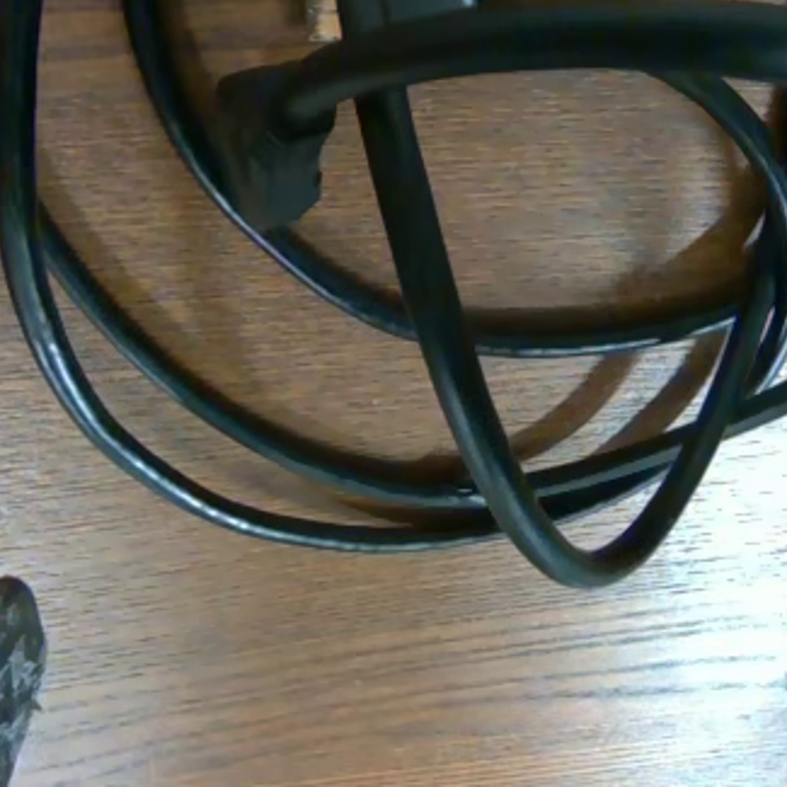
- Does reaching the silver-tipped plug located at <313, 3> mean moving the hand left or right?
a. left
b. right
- a
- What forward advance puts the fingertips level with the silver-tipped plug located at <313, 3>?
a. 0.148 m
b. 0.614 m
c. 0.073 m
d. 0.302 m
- c
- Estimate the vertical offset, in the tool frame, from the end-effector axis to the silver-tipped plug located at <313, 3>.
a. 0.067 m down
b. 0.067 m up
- b
